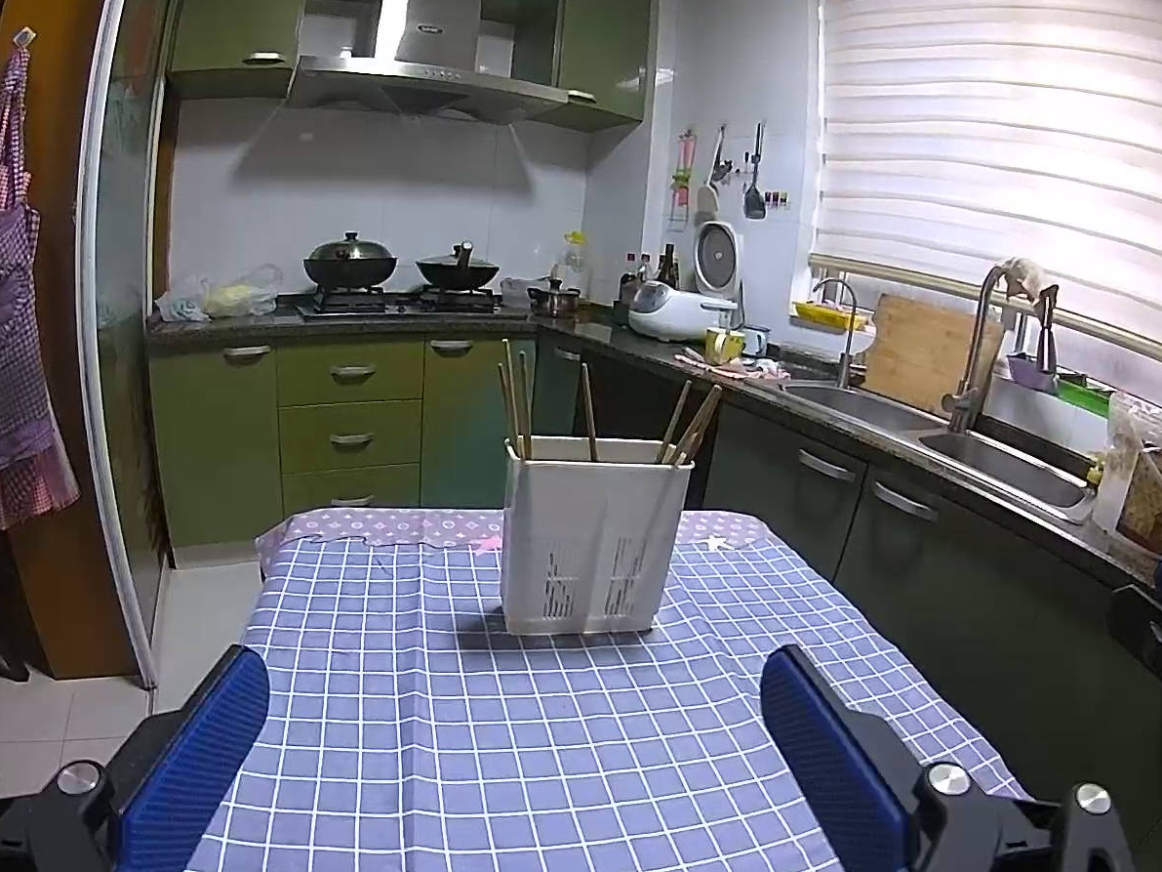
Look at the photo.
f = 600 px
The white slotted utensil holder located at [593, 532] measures fourteen centimetres across.
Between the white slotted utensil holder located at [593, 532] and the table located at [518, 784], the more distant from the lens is the white slotted utensil holder.
